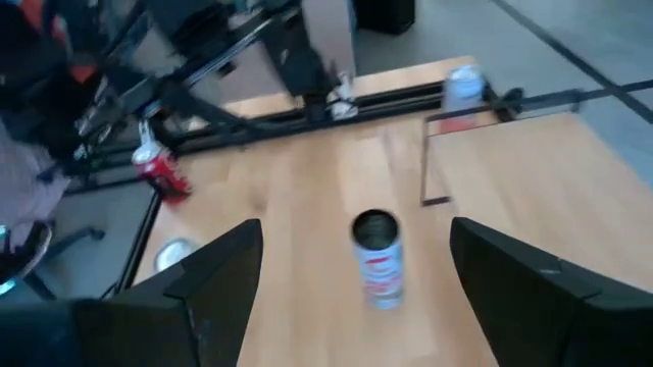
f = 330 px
Which side would I find the slim silver beverage can at x=176, y=251 on relative to my fingers, left or right? Answer in JSON.
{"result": "left"}
